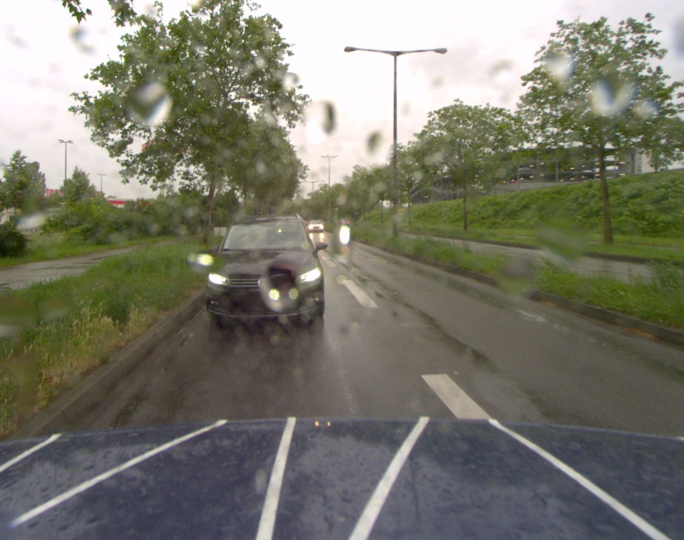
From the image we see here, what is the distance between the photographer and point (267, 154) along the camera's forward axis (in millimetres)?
28138

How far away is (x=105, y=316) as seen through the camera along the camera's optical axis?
486 centimetres

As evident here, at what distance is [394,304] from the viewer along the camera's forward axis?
7887 millimetres

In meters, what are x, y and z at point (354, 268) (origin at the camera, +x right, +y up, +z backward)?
(0.32, 0.08, -12.86)

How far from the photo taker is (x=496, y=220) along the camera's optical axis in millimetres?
51819

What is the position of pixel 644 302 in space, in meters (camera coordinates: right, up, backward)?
(4.70, -0.46, -7.02)

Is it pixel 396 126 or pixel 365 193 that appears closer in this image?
pixel 396 126

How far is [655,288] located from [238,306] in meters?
6.66

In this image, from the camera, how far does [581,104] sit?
18.2 metres

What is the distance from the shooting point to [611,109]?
16964mm

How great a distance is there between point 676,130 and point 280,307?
62.6ft

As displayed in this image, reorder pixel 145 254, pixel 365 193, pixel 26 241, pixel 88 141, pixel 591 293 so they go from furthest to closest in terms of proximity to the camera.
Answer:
1. pixel 365 193
2. pixel 26 241
3. pixel 88 141
4. pixel 145 254
5. pixel 591 293

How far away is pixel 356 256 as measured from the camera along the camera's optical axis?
55.6 feet

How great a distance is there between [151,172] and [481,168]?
24034 millimetres

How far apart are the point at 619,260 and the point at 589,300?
11619 mm

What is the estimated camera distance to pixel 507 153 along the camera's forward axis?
1327 inches

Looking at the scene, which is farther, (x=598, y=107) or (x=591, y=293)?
(x=598, y=107)

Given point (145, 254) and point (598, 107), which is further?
point (598, 107)

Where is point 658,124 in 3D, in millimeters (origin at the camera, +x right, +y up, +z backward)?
(14378, 6798, -19461)

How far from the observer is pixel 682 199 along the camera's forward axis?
105 ft

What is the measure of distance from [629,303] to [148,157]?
1561 centimetres

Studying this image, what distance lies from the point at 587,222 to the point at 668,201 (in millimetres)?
6717

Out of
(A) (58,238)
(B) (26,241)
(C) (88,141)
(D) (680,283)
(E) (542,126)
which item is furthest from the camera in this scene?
(E) (542,126)
